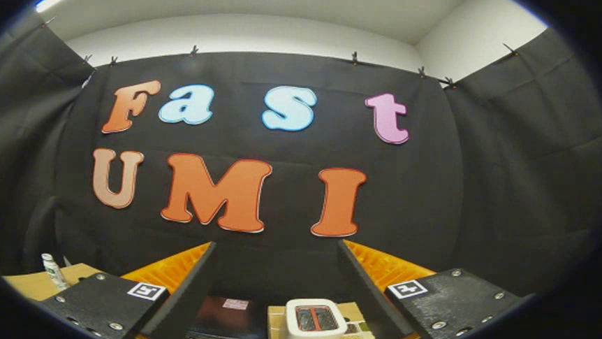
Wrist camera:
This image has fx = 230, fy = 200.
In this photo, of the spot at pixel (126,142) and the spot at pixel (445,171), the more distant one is the spot at pixel (445,171).
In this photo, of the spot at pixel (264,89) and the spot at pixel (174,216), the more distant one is the spot at pixel (264,89).
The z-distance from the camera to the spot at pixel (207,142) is 30 inches.
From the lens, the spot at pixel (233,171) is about 29 inches away.
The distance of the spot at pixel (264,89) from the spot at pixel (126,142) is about 24 inches.
